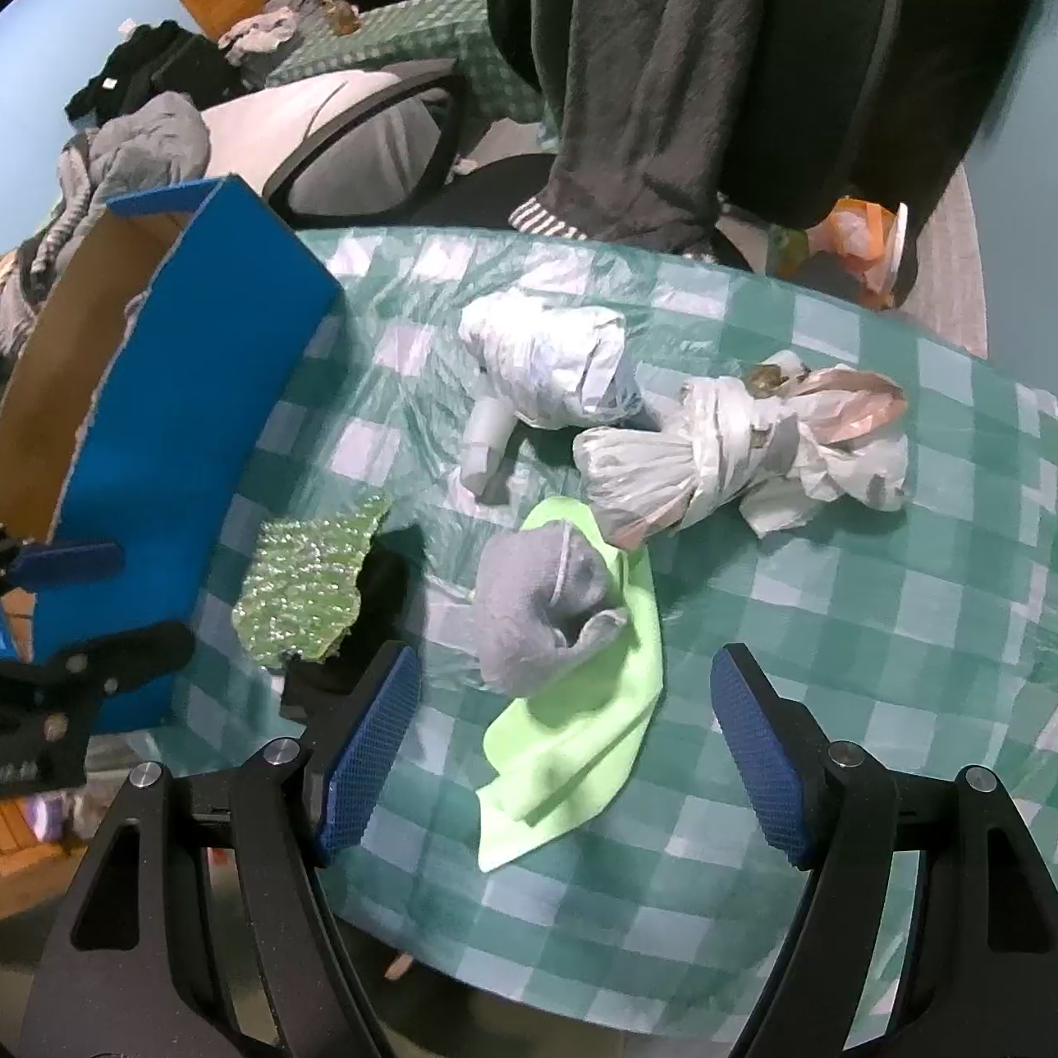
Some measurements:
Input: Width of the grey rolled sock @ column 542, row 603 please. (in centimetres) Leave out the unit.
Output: 5.2
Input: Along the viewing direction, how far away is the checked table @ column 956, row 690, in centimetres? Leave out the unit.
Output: 17.1
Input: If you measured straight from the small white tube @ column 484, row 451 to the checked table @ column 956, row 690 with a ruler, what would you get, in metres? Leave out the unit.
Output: 0.240
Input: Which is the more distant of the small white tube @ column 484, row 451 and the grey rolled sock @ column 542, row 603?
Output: small white tube
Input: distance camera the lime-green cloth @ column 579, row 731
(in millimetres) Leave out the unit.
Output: 190
